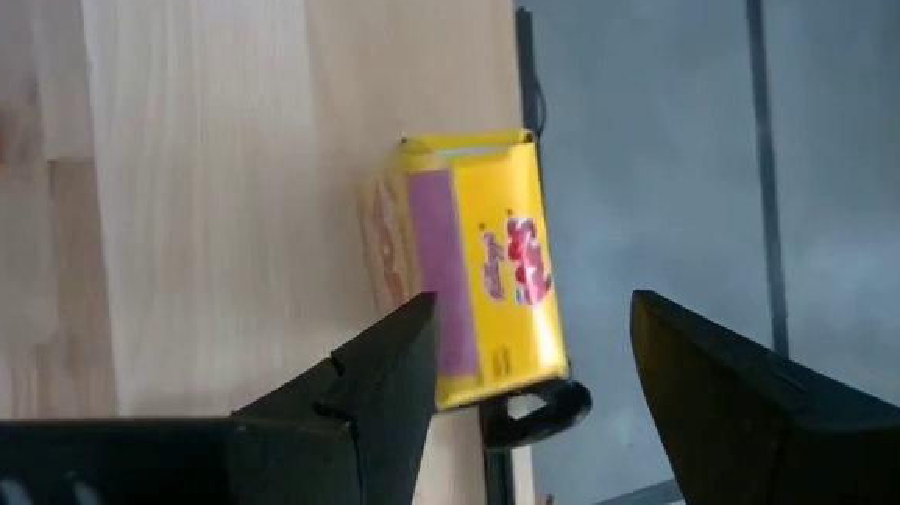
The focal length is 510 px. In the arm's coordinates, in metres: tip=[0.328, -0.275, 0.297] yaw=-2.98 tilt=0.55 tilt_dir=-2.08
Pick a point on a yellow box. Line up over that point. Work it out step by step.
Yellow box: at (454, 223)
Spot straight below the gripper: (495, 302)
Offset right in the image ≈ -0.011 m
Offset up in the image ≈ 0.021 m
Image right, in the arm's axes = (cos(yaw), sin(yaw)) = (cos(-2.98), sin(-2.98)) = (-0.987, -0.161)
Image up, in the arm's axes = (-sin(yaw), cos(yaw)) = (0.161, -0.987)
Move = offset right * image right + offset up * image up = -0.011 * (-0.987, -0.161) + 0.021 * (0.161, -0.987) = (0.014, -0.019) m
Goal = tip + move = (0.328, -0.275) + (0.014, -0.019) = (0.342, -0.294) m
Distance to move = sqrt(0.014^2 + (-0.019)^2) = 0.024 m
Already lined up (within 0.02 m)? 0.024 >= 0.02, so no
